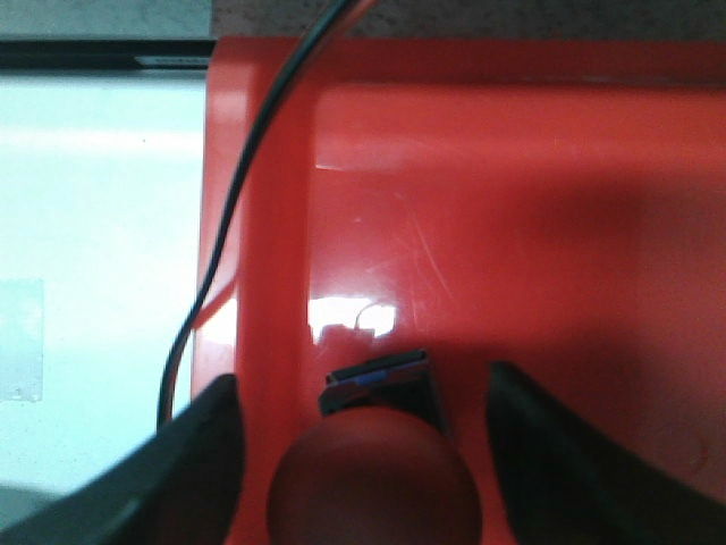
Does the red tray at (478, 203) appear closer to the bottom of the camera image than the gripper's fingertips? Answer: No
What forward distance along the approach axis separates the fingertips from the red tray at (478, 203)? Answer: About 71mm
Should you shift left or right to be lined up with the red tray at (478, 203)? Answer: Right
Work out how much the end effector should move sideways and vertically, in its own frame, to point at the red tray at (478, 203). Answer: 33mm to the right / 26mm up
